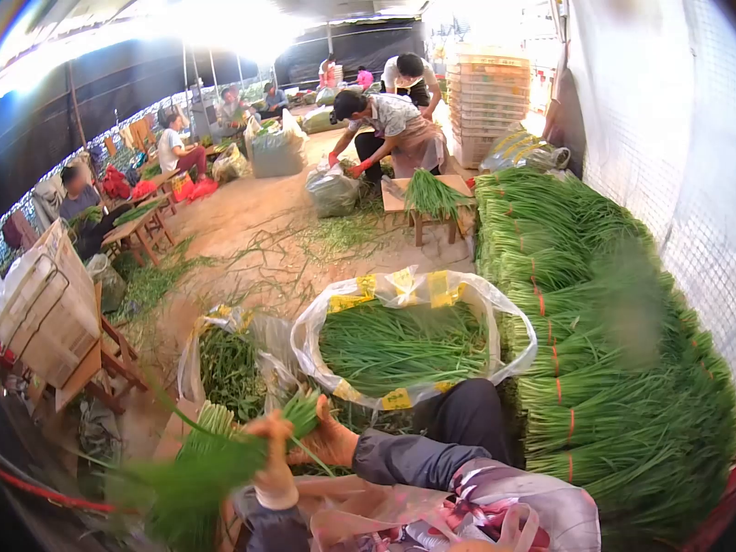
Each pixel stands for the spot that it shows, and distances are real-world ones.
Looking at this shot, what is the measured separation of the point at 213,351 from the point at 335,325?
511 mm

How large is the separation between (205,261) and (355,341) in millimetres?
1412

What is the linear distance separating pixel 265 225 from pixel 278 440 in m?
1.796

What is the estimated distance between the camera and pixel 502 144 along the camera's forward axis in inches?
70.01

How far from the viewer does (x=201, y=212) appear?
7.740 feet

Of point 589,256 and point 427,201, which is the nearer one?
point 589,256

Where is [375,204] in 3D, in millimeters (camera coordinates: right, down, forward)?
(50, -477, 1849)

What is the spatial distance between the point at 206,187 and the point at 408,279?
9.105 ft

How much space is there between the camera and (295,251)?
1612 mm

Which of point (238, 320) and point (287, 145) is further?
point (287, 145)

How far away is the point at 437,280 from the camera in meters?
0.798

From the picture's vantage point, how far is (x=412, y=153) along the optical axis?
5.628ft

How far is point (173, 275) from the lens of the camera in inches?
64.54

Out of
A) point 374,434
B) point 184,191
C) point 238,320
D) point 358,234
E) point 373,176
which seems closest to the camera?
point 374,434

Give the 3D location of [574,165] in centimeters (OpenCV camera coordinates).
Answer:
(141.7, -76.5, 145.3)

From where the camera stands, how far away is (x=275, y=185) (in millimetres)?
2397

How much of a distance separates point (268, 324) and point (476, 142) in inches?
81.00

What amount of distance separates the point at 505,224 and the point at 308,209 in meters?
1.418

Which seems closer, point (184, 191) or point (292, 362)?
point (292, 362)

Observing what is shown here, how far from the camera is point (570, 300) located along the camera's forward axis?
748 millimetres

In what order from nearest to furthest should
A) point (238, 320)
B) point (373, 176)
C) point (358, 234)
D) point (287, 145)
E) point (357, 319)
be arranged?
point (357, 319), point (238, 320), point (358, 234), point (373, 176), point (287, 145)

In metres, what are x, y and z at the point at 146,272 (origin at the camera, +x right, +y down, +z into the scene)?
(-1.691, -0.023, 1.665)

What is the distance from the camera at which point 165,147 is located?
2290mm
